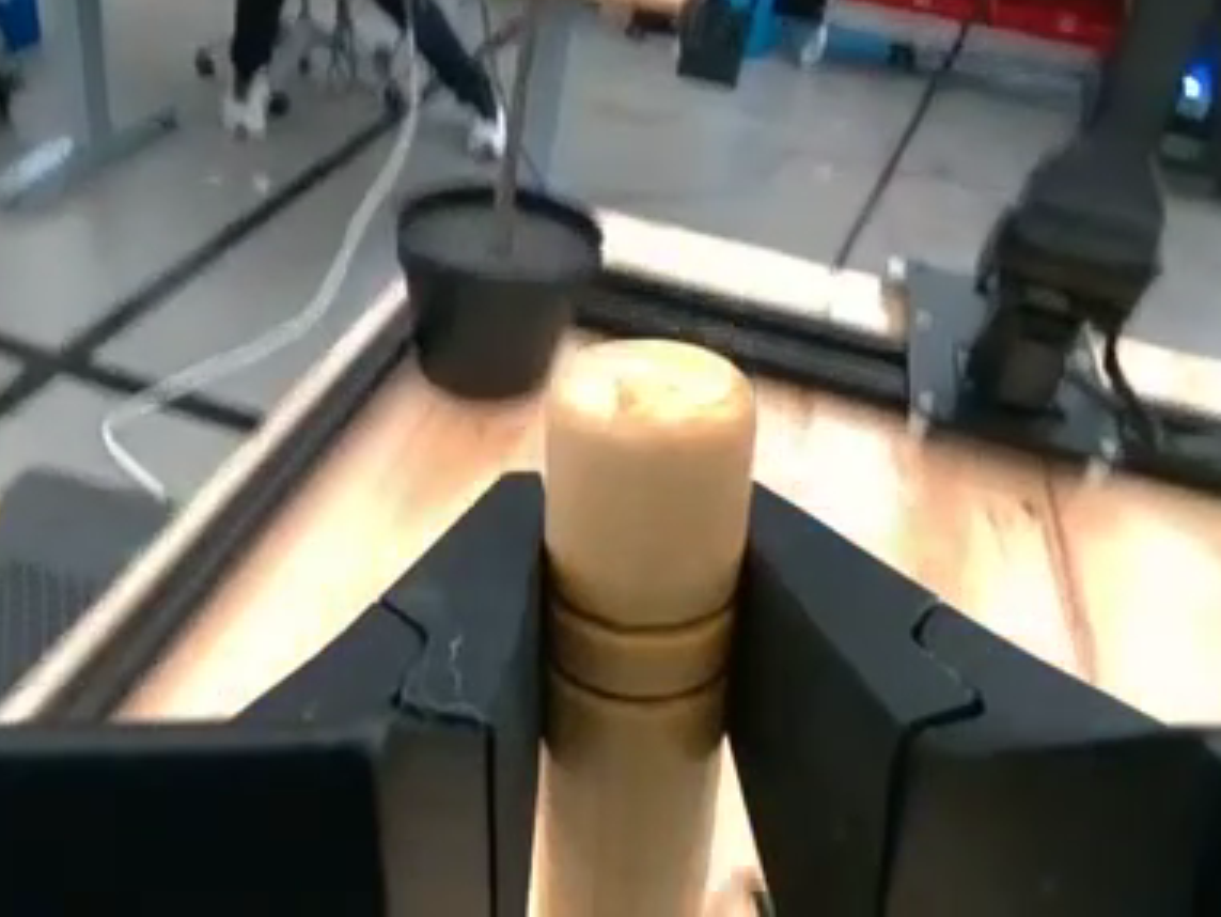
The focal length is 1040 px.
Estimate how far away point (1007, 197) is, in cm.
330.8
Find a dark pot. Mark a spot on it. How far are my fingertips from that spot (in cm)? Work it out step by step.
Where the fingertips would meet: pixel (630, 530), depth ≈ 11.0 cm
Dark pot: pixel (495, 296), depth ≈ 55.8 cm
Ahead = object depth - fingertip depth = 55.8 - 11.0 = 44.8 cm
Right of the fingertips ≈ -3.1 cm
Down from the fingertips ≈ -4.7 cm
Straight-line distance = sqrt(ahead^2 + right^2 + down^2) = sqrt(44.8^2 + (-3.1)^2 + (-4.7)^2) = 45.2 cm
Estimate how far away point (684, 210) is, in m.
2.97
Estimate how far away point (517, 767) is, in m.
0.08
